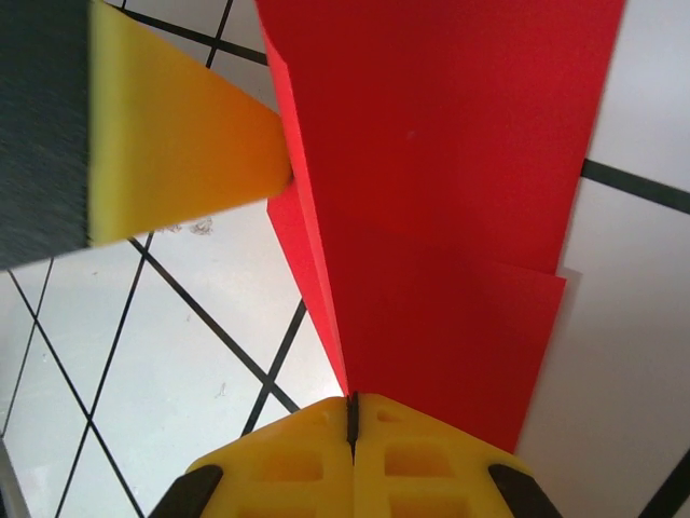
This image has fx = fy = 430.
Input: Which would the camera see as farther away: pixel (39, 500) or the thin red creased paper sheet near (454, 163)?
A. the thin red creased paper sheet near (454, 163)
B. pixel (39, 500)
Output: B
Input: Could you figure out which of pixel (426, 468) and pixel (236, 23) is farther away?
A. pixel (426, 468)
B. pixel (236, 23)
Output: B
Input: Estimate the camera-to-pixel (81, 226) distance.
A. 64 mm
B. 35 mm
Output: A
